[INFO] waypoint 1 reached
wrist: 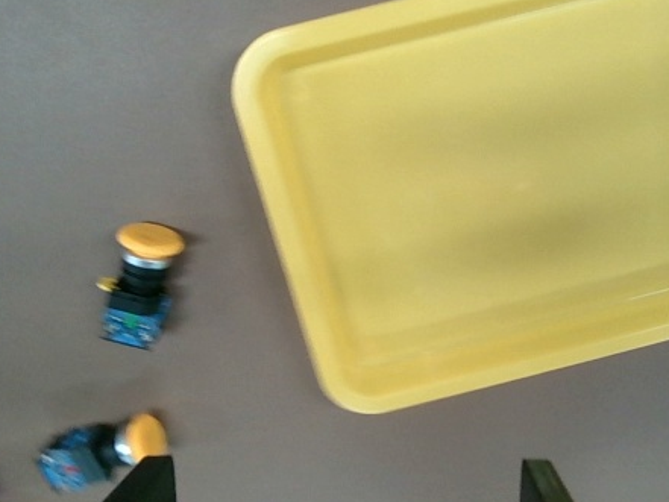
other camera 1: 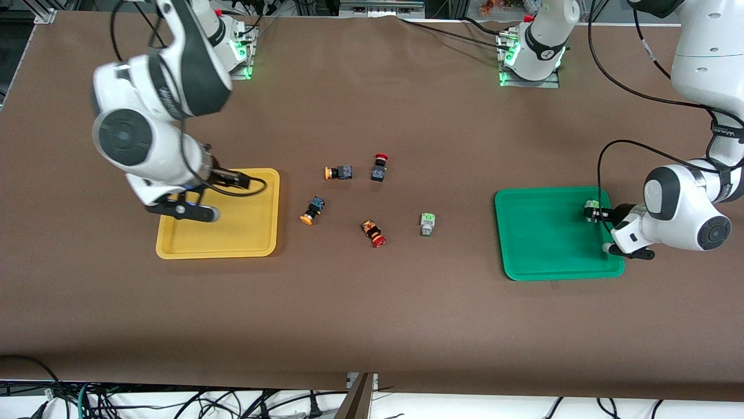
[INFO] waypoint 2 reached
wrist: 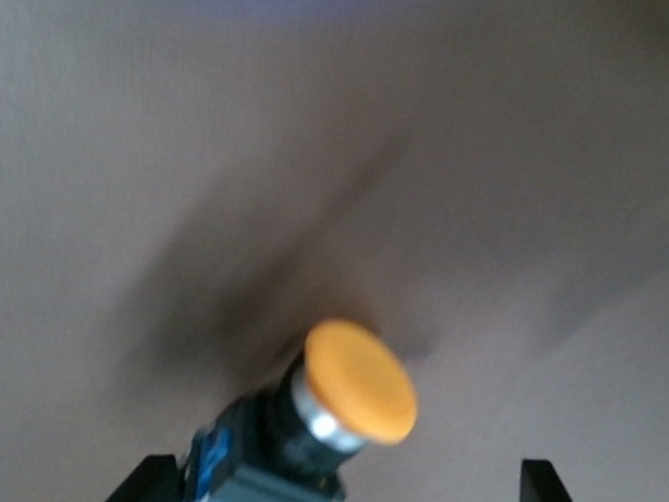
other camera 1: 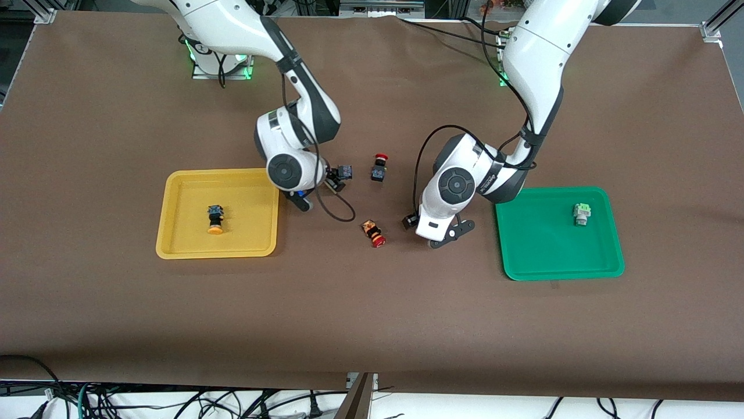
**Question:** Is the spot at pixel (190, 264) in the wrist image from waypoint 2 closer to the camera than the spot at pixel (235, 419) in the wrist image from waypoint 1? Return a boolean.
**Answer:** True

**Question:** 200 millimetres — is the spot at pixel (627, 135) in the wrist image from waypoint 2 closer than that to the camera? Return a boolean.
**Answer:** True

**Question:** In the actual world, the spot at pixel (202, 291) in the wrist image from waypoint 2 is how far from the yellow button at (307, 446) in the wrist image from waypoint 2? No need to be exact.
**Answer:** 51 millimetres

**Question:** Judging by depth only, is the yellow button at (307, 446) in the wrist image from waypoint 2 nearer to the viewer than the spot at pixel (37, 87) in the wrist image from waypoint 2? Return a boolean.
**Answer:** False

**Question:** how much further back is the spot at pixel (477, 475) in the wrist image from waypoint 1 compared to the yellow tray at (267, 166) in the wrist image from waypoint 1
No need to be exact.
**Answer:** 114 millimetres

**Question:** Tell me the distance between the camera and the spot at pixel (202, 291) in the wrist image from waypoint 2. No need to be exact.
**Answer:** 166 millimetres

